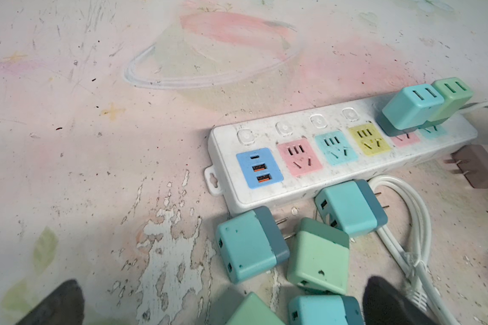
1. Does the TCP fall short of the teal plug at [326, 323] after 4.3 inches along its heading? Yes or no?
No
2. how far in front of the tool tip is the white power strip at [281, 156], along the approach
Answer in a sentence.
Only counting the approach direction, the white power strip at [281, 156] is forward of the fingertip plane by 164 millimeters.
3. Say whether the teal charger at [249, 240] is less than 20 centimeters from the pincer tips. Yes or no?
Yes
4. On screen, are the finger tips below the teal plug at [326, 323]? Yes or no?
No.
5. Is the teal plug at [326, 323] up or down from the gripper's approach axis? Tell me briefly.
Go down.
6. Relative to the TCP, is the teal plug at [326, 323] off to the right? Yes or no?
Yes
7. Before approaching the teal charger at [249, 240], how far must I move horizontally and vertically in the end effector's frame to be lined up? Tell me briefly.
You'd move 25 millimeters to the right and 86 millimeters down.
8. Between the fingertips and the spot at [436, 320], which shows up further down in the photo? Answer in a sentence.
In the photo, the spot at [436, 320] appears further down.
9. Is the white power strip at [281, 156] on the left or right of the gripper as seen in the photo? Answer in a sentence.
Relative to my fingers, the white power strip at [281, 156] is on my right.
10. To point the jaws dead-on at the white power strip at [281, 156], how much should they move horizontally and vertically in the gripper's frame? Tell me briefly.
Move 59 millimeters to the right and 58 millimeters down.
